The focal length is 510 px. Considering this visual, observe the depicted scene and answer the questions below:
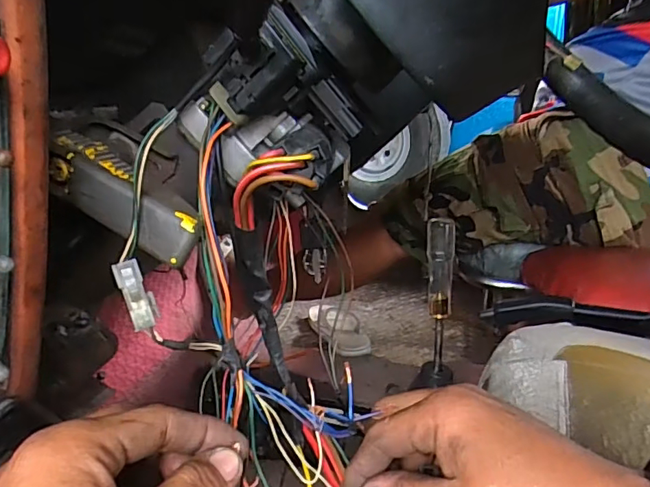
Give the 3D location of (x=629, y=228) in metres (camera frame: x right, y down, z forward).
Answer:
(0.460, -0.022, 0.750)

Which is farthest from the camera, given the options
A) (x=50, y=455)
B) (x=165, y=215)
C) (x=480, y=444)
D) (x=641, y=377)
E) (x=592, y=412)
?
(x=641, y=377)

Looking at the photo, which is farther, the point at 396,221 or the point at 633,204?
the point at 396,221

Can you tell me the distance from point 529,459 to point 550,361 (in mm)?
262

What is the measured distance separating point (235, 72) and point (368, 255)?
2.406 feet

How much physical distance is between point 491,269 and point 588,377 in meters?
0.489

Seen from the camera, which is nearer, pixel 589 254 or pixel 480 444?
pixel 480 444

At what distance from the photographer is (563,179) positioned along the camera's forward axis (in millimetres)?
761

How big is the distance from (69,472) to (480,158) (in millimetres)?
761

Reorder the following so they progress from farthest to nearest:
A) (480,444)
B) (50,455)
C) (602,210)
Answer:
(602,210) → (480,444) → (50,455)

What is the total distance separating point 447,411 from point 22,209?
0.688 feet

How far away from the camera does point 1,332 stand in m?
0.231

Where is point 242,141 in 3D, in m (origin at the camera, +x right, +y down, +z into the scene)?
(-0.049, -0.062, 0.309)

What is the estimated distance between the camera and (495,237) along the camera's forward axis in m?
0.837

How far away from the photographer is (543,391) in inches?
16.24

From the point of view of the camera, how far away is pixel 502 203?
805 mm

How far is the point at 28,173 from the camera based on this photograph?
21.5 cm

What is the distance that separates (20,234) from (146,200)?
0.195 ft

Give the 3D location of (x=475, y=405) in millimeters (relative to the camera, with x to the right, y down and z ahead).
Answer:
(72, 77, 240)

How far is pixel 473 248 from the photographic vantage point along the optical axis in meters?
0.869

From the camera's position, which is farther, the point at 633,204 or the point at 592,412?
the point at 633,204

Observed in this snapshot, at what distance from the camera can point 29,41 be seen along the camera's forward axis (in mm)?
197

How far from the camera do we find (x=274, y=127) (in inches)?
12.08
